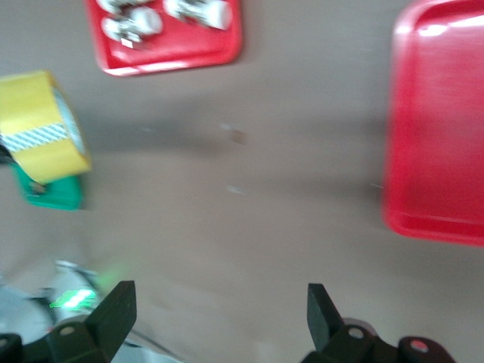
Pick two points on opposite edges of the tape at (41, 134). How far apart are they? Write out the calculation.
True span ≈ 13.3 cm
Edge pixels: (21, 74), (54, 180)
Apparent span = √((54 - 21)² + (180 - 74)²) = 111 px
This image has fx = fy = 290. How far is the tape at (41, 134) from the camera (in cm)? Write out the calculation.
Depth = focal length × true span / apparent span = 290 × 13.3 / 111 = 34.7 cm
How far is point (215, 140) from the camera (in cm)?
58.8
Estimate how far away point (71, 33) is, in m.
0.662
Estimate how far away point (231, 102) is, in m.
0.545
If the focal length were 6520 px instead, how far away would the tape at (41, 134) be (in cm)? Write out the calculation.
Depth = focal length × true span / apparent span = 6520 × 13.3 / 111 = 781.2 cm
